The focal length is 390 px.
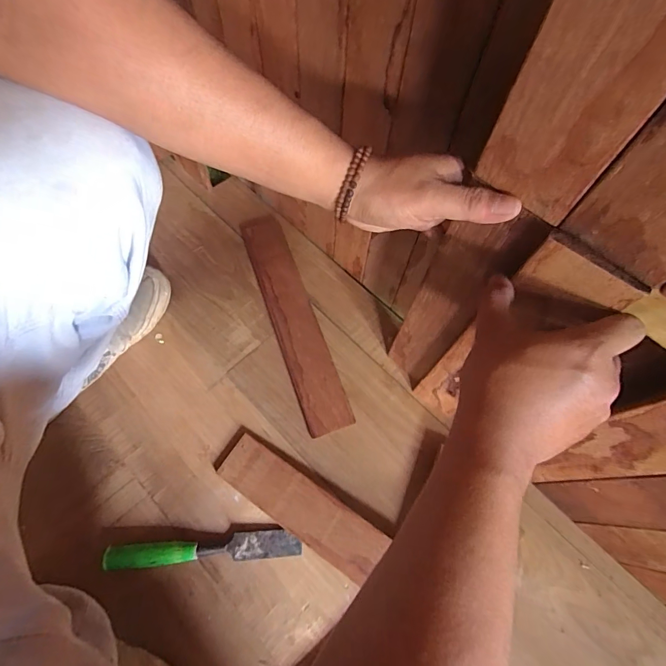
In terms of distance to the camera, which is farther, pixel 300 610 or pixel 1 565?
pixel 300 610

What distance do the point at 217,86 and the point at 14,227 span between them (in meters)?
0.152

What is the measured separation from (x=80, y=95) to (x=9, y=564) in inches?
11.96

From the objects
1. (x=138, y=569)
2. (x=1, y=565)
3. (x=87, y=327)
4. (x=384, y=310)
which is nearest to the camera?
(x=1, y=565)

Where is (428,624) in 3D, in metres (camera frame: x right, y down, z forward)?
(0.041, 0.126, 0.167)

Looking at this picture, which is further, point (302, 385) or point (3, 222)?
point (302, 385)

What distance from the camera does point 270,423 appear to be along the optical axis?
555 mm

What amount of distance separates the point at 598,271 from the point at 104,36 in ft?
1.041

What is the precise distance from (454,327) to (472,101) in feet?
0.678

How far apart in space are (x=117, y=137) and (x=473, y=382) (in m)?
0.283

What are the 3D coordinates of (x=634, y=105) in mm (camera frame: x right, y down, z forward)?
(141, -106, 181)

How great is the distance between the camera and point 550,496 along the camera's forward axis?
52.9cm

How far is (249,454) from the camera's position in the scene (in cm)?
52.7

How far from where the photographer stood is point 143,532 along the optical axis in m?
0.492

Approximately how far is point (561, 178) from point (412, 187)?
0.291ft

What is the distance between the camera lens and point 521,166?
23.8cm

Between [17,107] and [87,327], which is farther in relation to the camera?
[87,327]

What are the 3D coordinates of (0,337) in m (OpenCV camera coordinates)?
(-0.233, 0.003, 0.271)

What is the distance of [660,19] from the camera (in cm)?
15.7

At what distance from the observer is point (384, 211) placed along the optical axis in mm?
280

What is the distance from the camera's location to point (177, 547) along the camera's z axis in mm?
471

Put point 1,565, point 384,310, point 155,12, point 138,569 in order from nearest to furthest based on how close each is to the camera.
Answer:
1. point 155,12
2. point 1,565
3. point 138,569
4. point 384,310

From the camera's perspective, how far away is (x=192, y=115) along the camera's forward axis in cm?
24.5
